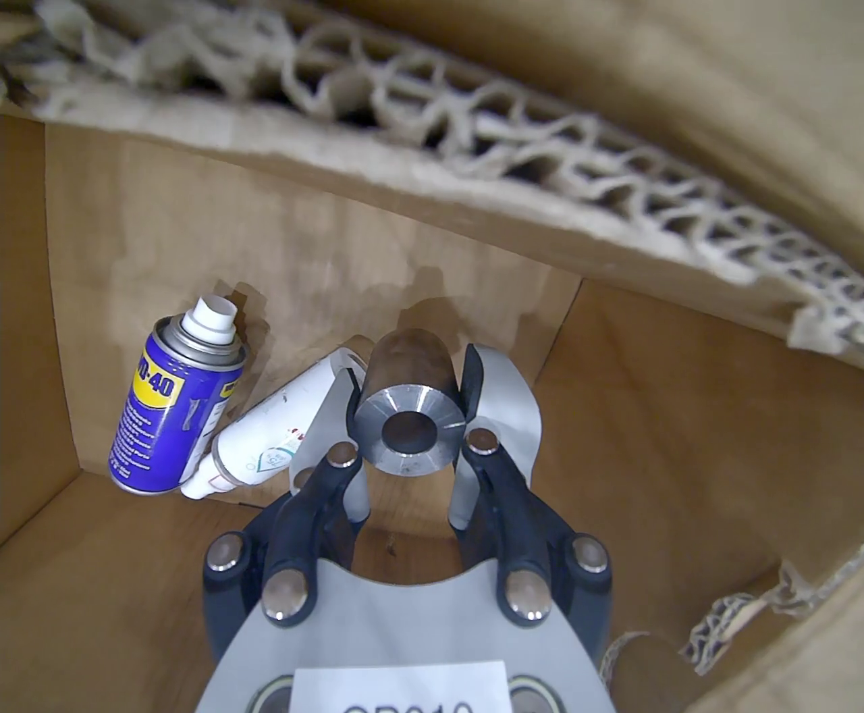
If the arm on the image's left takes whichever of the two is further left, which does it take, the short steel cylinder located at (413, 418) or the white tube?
the white tube
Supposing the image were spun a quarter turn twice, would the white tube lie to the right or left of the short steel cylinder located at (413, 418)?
right
